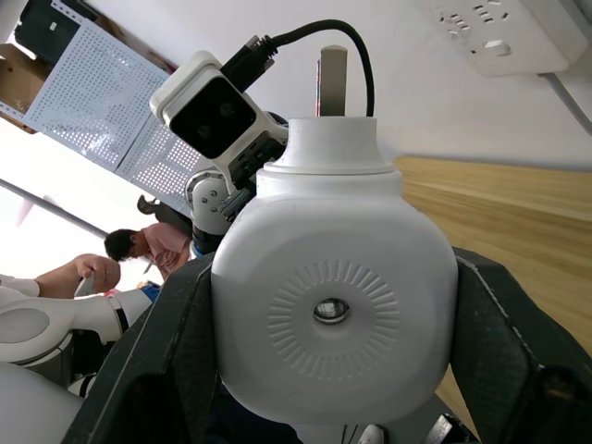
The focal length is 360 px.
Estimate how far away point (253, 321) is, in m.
0.081
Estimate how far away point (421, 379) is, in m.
0.084
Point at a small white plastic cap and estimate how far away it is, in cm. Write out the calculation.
Location: (326, 145)
Endpoints: (329, 117), (329, 174)
Size in the image = 174 - 117 = 57 px
Physical size: about 1.3 cm
Depth = focal length * physical size / size in the image = 360 * 1.3 / 57 = 8.2 cm
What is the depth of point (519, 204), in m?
0.426
